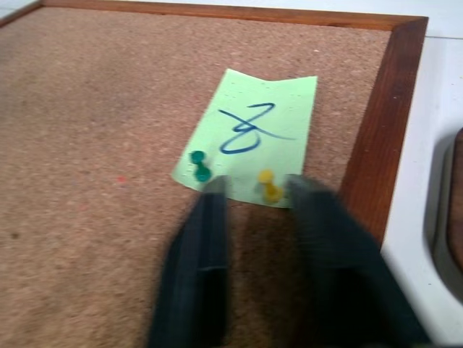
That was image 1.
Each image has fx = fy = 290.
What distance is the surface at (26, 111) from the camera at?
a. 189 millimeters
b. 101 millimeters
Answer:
a
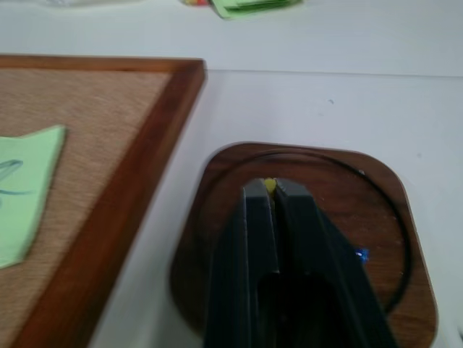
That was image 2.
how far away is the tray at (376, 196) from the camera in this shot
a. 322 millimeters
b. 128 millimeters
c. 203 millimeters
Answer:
b
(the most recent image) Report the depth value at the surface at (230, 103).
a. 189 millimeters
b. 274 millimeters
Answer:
a
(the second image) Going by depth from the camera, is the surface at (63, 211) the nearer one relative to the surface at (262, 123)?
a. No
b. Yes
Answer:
b
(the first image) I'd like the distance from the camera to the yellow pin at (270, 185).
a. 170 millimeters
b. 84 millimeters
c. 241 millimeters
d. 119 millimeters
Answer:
d
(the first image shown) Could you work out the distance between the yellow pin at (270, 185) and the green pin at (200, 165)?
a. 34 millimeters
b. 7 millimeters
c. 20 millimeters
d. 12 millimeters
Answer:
a
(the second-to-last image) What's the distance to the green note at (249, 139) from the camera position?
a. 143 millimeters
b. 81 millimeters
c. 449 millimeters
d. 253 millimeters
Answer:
a
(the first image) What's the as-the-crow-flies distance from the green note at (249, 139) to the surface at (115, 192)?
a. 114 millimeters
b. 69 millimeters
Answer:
b
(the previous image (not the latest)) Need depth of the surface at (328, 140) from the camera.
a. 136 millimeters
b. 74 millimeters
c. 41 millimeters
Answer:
a
